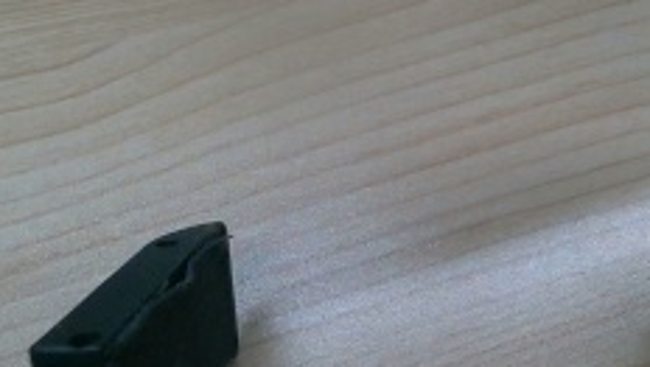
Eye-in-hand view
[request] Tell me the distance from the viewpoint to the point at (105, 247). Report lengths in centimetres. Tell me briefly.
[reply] It's about 11.9cm away.
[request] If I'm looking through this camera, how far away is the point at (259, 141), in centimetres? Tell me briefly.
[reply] 12.8cm.
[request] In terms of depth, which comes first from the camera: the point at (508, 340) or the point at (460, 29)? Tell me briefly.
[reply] The point at (508, 340), by the look of it.
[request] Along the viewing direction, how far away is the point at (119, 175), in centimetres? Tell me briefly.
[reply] Roughly 12.7cm.
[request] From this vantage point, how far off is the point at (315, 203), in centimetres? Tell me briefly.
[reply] About 11.9cm.
